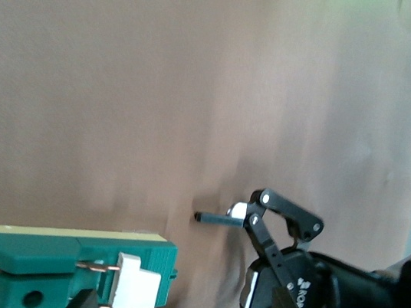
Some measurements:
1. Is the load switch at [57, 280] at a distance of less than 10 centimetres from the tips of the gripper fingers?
Yes.
